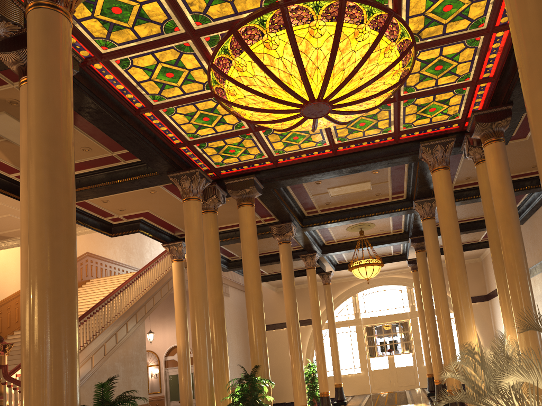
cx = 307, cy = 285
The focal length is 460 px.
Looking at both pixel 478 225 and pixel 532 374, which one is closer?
pixel 532 374

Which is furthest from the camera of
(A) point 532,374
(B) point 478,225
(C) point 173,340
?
(C) point 173,340

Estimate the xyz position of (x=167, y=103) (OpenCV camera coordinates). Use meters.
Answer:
(-2.17, -2.77, 7.02)

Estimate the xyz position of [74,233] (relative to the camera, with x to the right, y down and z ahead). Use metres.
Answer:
(-1.95, -0.43, 3.84)

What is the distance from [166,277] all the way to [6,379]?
8069 millimetres

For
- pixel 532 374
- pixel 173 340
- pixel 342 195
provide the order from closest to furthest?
pixel 532 374 → pixel 342 195 → pixel 173 340

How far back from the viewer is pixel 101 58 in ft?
19.2

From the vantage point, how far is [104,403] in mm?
4229

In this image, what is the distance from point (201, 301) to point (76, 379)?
4.88m

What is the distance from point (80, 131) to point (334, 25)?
15.0 ft

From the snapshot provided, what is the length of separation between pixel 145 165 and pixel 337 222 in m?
6.02

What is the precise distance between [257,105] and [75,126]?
309cm

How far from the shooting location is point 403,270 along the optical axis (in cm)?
2485

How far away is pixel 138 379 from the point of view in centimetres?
1428

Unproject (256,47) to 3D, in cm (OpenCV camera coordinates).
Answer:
(-67, -293, 568)

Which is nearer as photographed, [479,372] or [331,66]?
[331,66]

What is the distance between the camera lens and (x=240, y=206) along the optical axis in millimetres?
9466

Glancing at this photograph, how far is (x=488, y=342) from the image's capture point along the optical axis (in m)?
23.5

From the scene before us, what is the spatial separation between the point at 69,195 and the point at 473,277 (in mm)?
22954

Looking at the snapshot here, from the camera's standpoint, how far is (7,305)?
14385 millimetres

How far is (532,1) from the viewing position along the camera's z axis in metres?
3.17

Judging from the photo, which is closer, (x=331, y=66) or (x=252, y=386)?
(x=331, y=66)

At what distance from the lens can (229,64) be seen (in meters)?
5.99
